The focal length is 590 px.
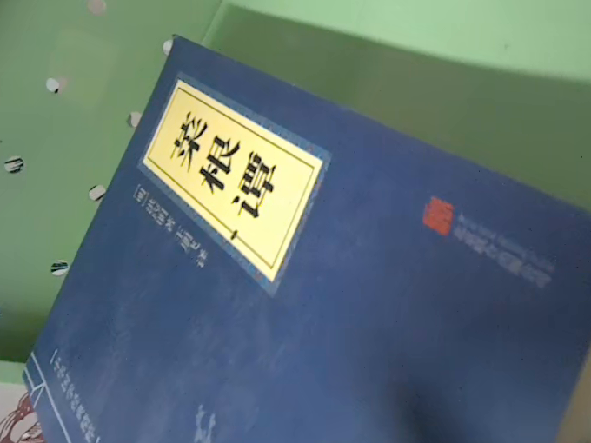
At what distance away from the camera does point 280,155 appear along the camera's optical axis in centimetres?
15.7

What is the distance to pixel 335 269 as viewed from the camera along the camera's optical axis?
13.1 centimetres

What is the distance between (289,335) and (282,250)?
0.064 ft

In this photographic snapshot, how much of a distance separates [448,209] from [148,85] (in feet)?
0.539

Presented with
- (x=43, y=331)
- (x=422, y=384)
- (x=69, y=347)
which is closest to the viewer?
(x=422, y=384)

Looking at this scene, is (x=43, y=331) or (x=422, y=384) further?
(x=43, y=331)

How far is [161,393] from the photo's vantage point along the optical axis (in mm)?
174

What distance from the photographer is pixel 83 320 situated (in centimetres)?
22.4

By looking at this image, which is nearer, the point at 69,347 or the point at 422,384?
the point at 422,384

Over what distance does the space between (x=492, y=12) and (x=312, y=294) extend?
7.8 cm

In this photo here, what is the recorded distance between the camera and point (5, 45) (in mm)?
210

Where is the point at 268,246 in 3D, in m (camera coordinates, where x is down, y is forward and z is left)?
(0.005, 0.152, 0.005)

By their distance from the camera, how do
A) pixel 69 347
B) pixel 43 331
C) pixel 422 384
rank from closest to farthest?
pixel 422 384, pixel 69 347, pixel 43 331

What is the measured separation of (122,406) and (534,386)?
0.432 feet

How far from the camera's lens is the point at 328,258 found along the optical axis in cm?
13.4

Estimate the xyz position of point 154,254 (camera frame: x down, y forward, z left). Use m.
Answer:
(0.008, 0.196, 0.041)

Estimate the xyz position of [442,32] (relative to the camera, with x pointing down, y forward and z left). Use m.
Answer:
(-0.047, 0.148, -0.040)

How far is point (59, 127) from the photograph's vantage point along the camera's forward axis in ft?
0.757

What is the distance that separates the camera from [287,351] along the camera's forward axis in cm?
13.8

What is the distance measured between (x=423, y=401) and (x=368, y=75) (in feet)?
0.305

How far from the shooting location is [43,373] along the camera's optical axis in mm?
237
